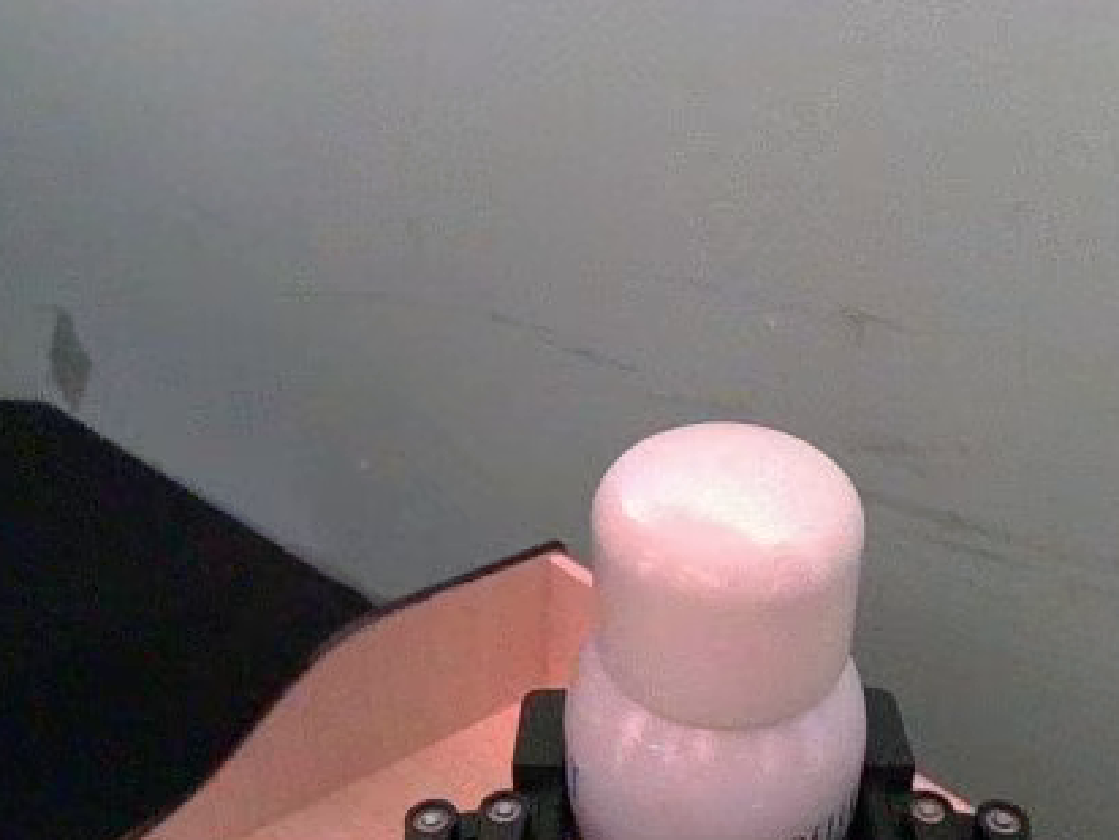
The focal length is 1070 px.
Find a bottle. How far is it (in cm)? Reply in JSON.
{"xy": [715, 697], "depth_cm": 12.7}
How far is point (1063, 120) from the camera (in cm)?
28.8
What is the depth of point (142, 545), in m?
0.619
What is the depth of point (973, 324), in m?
0.320
